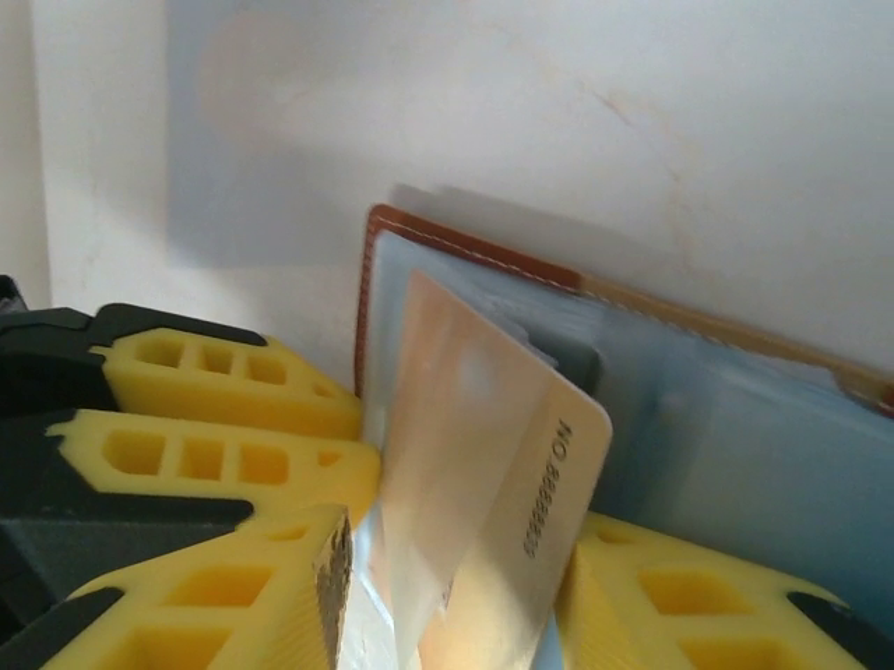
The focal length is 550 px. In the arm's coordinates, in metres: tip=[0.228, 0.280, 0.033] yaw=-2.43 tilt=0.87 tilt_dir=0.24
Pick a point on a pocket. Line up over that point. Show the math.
Pocket: pixel (699, 447)
Where the gripper would land: (476, 520)
Offset right in the image ≈ 0.032 m
Offset up in the image ≈ 0.017 m
Image right, in the arm's axes = (cos(yaw), sin(yaw)) = (cos(-2.43), sin(-2.43)) = (-0.757, -0.653)
Image up, in the arm's axes = (-sin(yaw), cos(yaw)) = (0.653, -0.757)
Move = offset right * image right + offset up * image up = 0.032 * (-0.757, -0.653) + 0.017 * (0.653, -0.757) = (-0.013, -0.034) m
New position = tip + move = (0.228, 0.280) + (-0.013, -0.034) = (0.215, 0.246) m
Length of the move = sqrt((-0.013)^2 + (-0.034)^2) = 0.036 m
Lined up before moving (within 0.02 m)? 0.036 >= 0.02, so no
